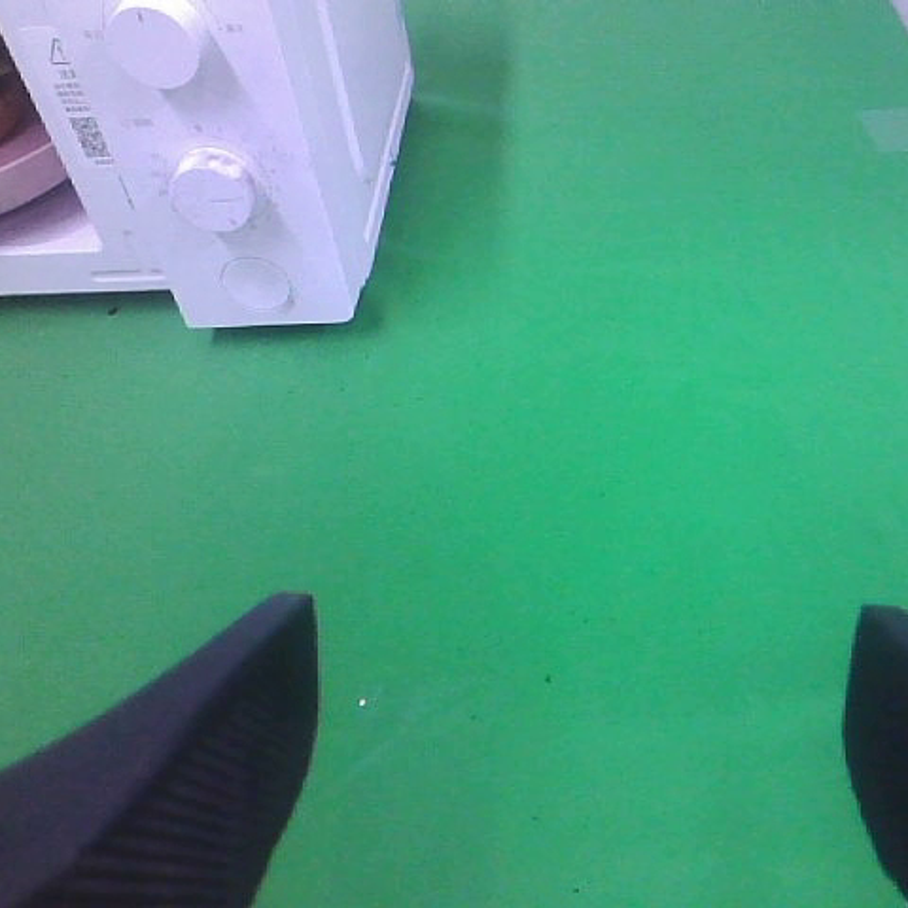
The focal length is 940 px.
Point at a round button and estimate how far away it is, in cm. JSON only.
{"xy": [156, 38], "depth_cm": 39.0}
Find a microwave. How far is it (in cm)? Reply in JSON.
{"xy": [197, 150], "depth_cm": 44.2}
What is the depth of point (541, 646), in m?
0.406
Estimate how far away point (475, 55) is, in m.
0.759
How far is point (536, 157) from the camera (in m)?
0.659
